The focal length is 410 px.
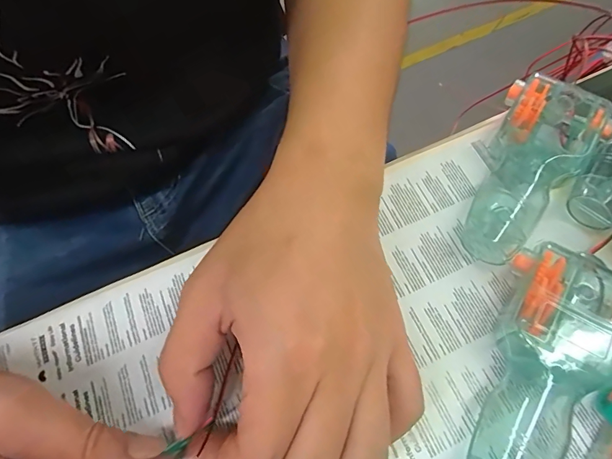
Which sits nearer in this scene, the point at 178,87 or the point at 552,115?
the point at 552,115

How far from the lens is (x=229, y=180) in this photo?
36.3 centimetres

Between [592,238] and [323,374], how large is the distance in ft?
0.577

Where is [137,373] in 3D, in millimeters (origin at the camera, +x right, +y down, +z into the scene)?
(-80, 70, 205)

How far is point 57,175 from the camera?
0.314 meters

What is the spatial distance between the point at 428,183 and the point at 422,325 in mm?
84

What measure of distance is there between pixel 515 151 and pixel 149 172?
0.922ft

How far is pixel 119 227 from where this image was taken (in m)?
0.347

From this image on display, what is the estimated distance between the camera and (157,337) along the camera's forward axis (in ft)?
0.696

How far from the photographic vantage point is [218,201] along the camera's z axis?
0.360m

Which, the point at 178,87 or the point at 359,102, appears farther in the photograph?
the point at 178,87

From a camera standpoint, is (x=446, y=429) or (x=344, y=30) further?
(x=344, y=30)

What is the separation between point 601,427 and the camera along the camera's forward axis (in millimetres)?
170

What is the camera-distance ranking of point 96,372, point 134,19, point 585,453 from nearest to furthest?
point 585,453 → point 96,372 → point 134,19

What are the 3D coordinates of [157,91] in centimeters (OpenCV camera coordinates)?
(-12.0, -11.3, 35.2)

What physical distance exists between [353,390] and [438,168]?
14.5 centimetres

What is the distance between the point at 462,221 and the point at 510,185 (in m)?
0.037

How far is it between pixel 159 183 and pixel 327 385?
0.874ft

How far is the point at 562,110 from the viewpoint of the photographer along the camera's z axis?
220 millimetres

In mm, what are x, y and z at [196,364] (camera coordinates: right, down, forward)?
(-44, 55, 172)

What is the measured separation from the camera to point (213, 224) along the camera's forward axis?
35.7 centimetres

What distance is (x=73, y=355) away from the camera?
212 millimetres

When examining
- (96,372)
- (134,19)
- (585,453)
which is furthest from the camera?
(134,19)
